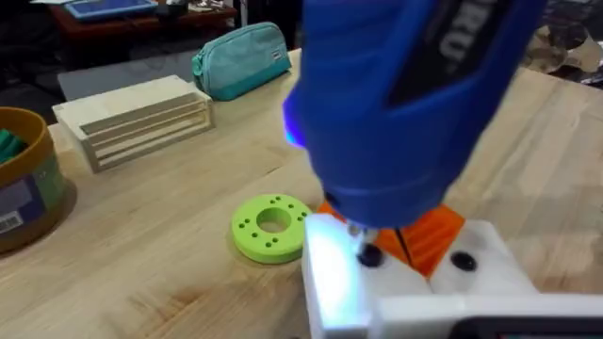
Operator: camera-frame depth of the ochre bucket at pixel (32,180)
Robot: 12.6in.
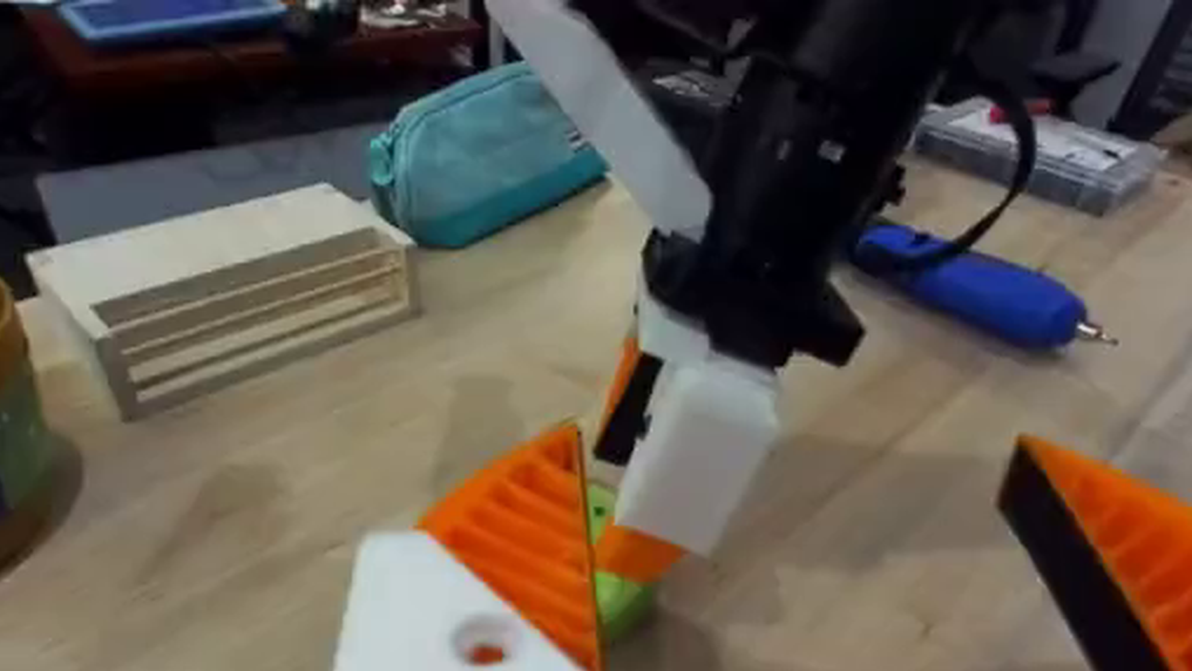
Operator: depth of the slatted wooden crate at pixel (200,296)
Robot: 18.8in.
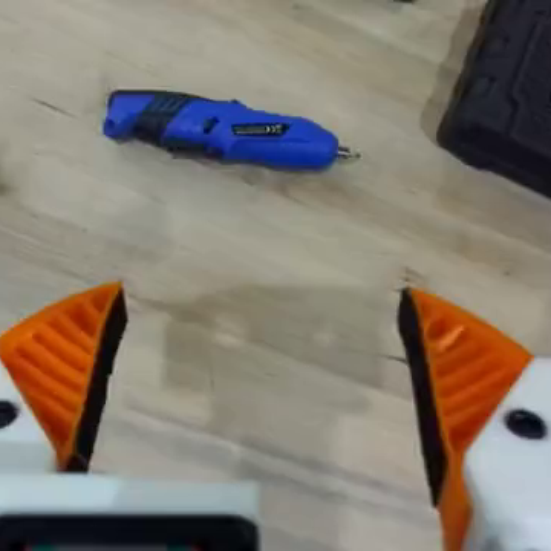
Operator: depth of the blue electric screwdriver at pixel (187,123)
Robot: 18.6in.
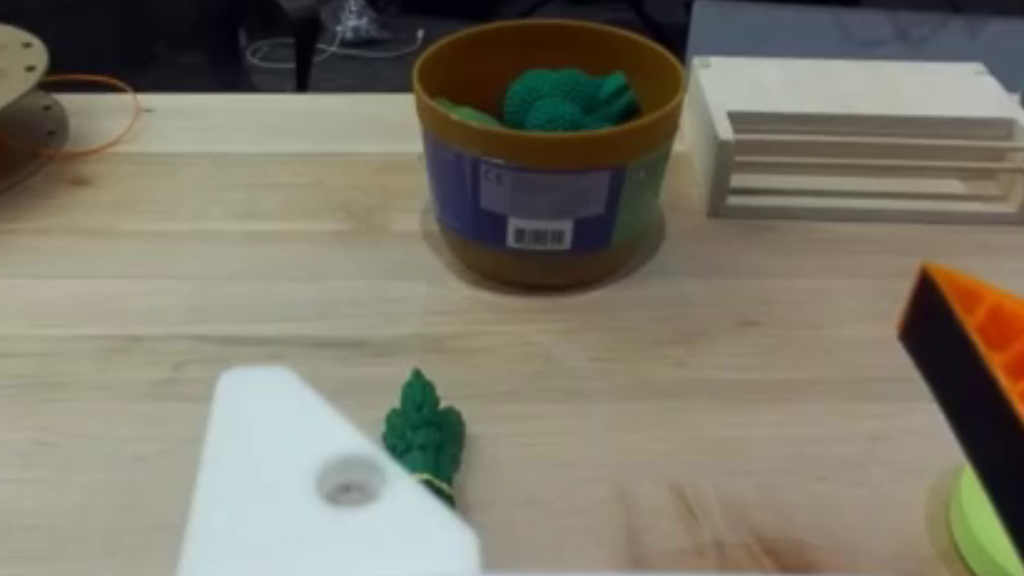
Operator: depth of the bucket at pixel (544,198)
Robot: 16.9in.
